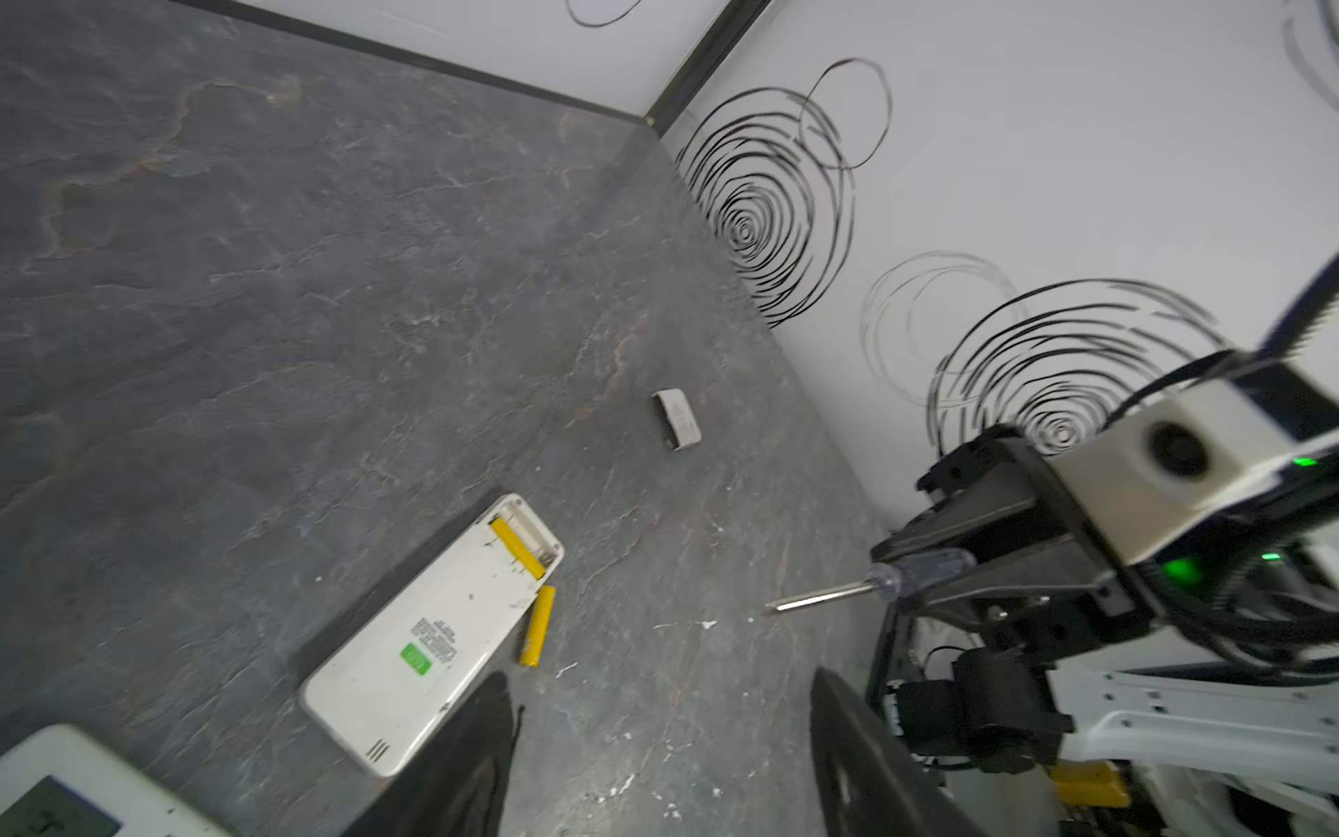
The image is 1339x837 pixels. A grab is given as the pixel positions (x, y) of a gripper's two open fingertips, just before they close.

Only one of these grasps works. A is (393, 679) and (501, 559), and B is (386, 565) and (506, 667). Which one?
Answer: B

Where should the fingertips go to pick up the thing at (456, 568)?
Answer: [[403, 557], [501, 665]]

